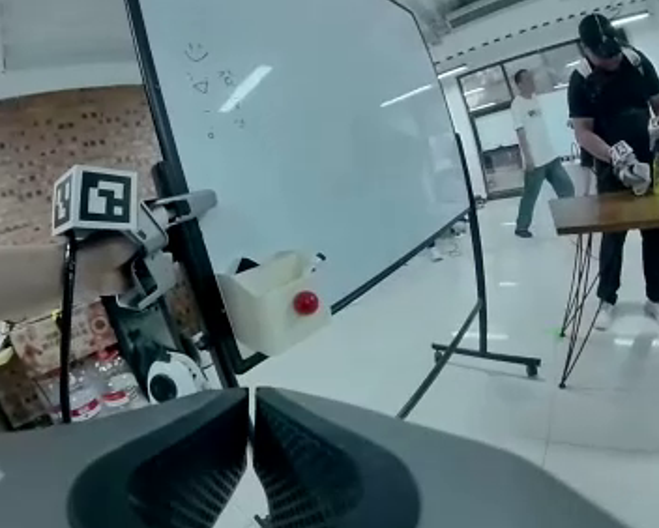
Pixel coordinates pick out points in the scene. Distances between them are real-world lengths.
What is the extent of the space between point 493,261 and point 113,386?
3.23 m

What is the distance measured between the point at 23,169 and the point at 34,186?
0.464 feet

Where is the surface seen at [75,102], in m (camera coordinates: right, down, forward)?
(-1.728, -1.173, 1.321)

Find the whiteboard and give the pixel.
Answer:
[298, 137]

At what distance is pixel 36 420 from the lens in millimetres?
1043

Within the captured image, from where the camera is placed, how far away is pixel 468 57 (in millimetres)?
4154

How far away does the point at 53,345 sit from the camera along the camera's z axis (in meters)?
1.03

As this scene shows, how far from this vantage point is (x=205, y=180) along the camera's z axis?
1.170 ft

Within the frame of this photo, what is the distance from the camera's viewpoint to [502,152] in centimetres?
473.2

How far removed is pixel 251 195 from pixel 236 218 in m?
0.04

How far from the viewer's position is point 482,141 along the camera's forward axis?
4831mm

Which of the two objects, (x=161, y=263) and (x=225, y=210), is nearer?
(x=161, y=263)

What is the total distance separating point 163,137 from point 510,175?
5.93 metres

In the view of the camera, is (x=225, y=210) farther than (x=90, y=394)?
No

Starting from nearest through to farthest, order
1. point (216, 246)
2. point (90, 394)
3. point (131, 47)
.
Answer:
point (216, 246)
point (90, 394)
point (131, 47)

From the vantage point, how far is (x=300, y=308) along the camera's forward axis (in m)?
0.38

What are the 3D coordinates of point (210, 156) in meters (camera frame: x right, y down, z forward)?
(-0.163, -0.154, 0.360)

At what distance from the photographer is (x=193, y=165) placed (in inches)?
13.54
